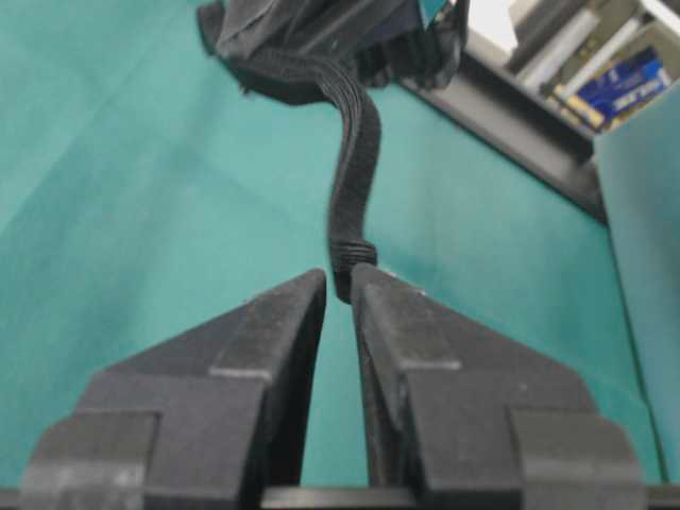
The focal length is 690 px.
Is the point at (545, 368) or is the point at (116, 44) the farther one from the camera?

the point at (116, 44)

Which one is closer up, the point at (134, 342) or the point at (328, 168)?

the point at (134, 342)

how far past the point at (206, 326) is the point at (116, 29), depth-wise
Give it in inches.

about 13.8 in

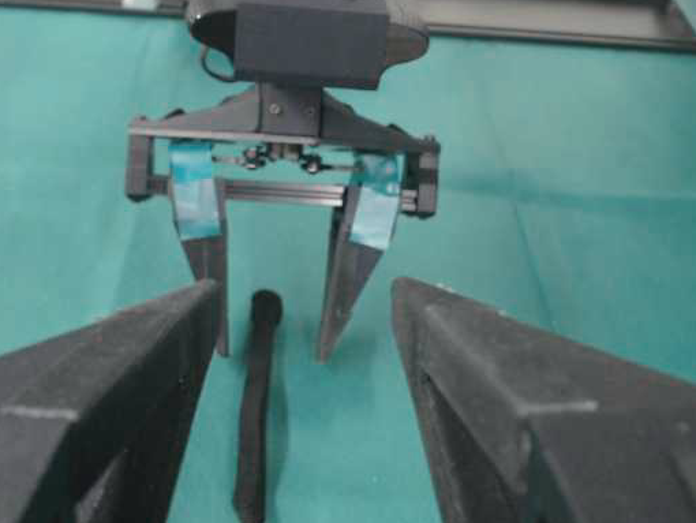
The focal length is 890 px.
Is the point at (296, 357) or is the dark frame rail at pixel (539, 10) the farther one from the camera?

the dark frame rail at pixel (539, 10)

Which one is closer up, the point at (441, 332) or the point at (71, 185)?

the point at (441, 332)

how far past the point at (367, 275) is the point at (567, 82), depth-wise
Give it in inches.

about 14.0 in

